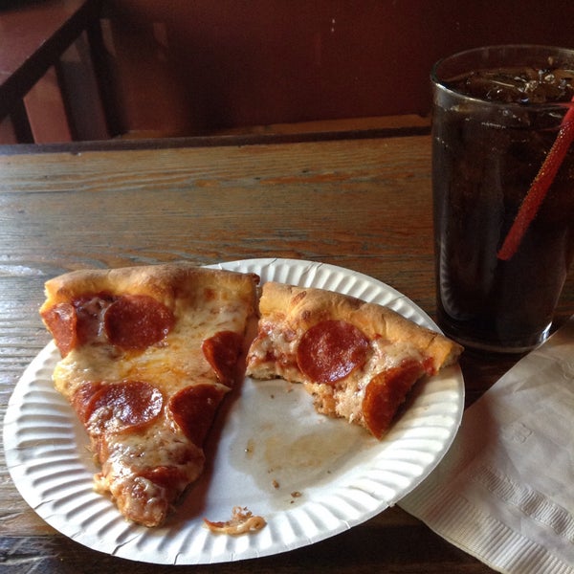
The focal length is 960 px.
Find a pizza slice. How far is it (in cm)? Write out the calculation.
Location: (147, 370)
Edges: (138, 521), (157, 265)
Apparent size = √((157 - 138)² + (521 - 265)²) = 257 px
True size ≈ 14.0 cm
Distance = focal length × true size / apparent size = 960 × 14.0 / 257 = 52.3 cm
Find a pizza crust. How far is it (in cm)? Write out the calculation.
Location: (149, 283)
Edges: (44, 287), (256, 279)
Apparent size = √((256 - 44)² + (287 - 279)²) = 212 px
True size ≈ 12.4 cm
Distance = focal length × true size / apparent size = 960 × 12.4 / 212 = 56.2 cm
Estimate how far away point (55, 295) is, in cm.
55.3
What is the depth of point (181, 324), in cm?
54.6
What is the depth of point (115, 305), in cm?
55.1
